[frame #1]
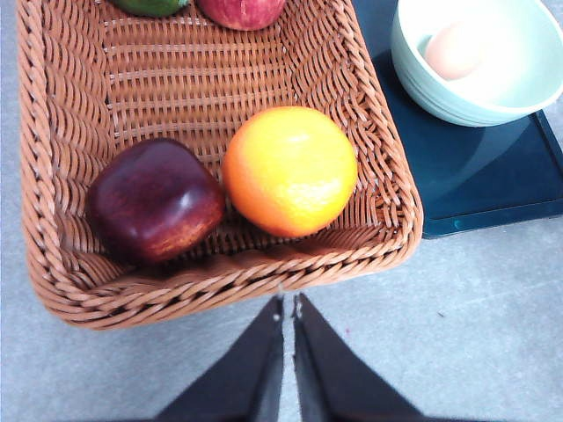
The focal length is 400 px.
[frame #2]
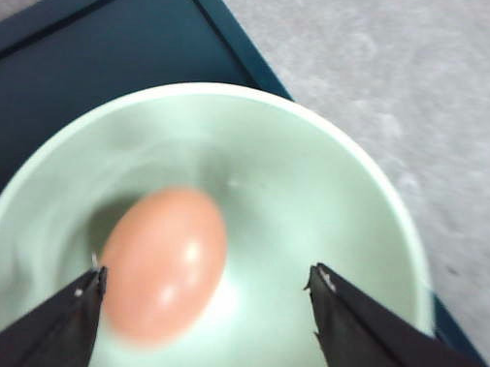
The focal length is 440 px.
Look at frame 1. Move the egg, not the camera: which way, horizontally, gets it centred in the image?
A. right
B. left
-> B
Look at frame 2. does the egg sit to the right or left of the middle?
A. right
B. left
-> B
